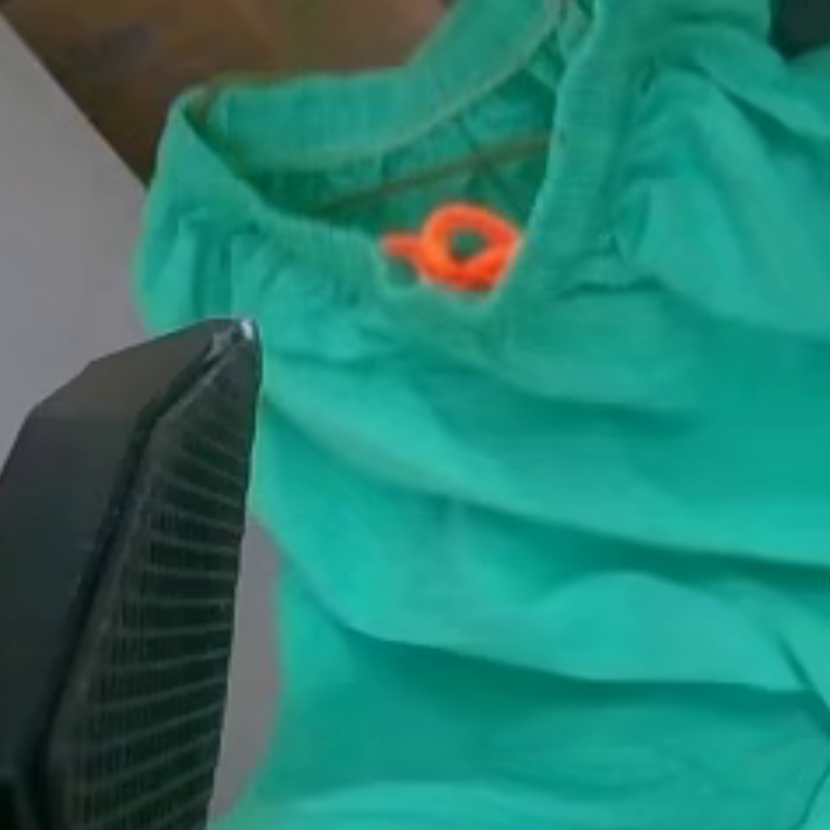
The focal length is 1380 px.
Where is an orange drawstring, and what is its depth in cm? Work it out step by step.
Position in the image: (460, 246)
Opposite edges: (386, 248), (516, 248)
Apparent size = 516 − 386 = 130 px
Physical size ≈ 3.6 cm
Depth = focal length × physical size ÷ apparent size = 1380 × 3.6 ÷ 130 = 38.2 cm
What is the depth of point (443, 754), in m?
0.407
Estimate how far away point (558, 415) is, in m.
0.382
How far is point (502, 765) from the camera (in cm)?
39.7
